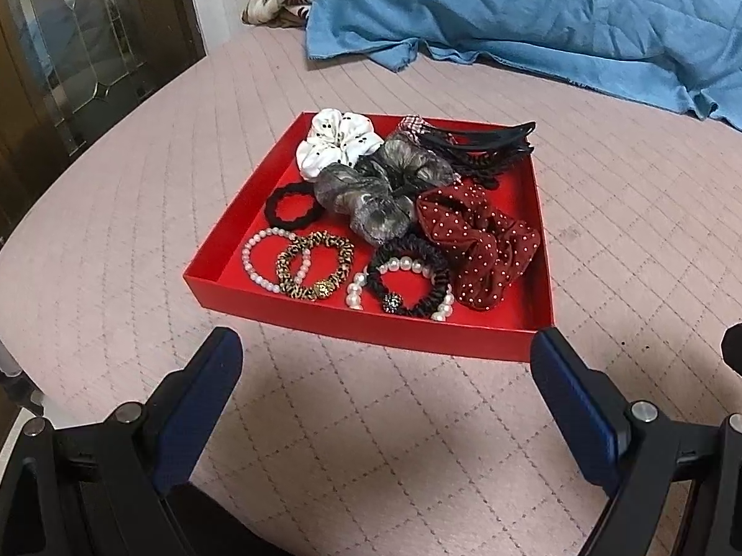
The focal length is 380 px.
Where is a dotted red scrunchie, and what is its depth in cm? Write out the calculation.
Pixel: (489, 247)
Edges: (415, 203), (515, 279)
Apparent span = √((515 − 415)² + (279 − 203)²) = 126 px
True span ≈ 8.3 cm
Depth = focal length × true span / apparent span = 380 × 8.3 / 126 = 25.0 cm
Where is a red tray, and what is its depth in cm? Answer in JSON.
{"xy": [527, 292], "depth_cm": 24.3}
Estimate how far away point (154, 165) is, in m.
0.410
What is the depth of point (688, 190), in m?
0.326
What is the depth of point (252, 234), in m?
0.299
